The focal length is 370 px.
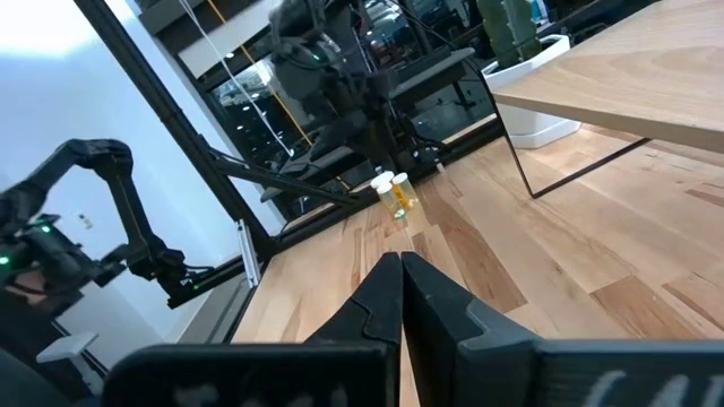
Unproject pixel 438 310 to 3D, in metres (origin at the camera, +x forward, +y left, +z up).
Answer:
(0.069, -0.013, -0.020)

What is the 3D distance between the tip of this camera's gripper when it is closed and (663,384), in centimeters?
7.5

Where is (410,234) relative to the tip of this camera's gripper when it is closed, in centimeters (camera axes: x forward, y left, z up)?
(45.4, -5.0, -2.8)

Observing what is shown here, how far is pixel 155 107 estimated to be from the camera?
26.97 inches

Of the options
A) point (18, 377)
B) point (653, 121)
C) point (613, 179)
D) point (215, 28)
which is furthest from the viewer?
point (215, 28)

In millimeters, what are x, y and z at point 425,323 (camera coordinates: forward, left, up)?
(75, -11, -24)

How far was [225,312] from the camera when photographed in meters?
0.685

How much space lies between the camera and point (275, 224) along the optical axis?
881 mm

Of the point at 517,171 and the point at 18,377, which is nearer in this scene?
the point at 517,171

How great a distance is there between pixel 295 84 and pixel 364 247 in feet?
0.905

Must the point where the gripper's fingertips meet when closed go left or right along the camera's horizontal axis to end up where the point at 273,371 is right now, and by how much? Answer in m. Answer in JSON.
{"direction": "left", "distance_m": 0.020}

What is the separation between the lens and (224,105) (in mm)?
3726

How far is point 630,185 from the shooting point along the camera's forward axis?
1.293 feet

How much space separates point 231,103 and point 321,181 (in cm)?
303.0

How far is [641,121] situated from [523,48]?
16.30 inches

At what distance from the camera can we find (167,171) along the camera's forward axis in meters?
2.868

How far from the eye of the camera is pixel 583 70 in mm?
319

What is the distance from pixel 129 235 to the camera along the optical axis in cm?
78.0

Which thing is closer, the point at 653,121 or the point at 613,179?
the point at 653,121

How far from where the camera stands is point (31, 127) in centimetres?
198.0

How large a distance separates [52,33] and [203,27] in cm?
136.9

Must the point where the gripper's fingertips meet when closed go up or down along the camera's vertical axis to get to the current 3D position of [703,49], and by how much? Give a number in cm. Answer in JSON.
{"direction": "up", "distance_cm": 11.8}

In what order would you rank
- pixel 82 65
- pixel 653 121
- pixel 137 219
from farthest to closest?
pixel 82 65, pixel 137 219, pixel 653 121

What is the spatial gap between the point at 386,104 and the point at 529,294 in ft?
1.216

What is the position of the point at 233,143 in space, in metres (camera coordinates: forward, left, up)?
(3.850, 1.437, 0.640)

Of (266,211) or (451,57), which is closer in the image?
(266,211)

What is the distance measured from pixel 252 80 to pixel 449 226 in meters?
3.658
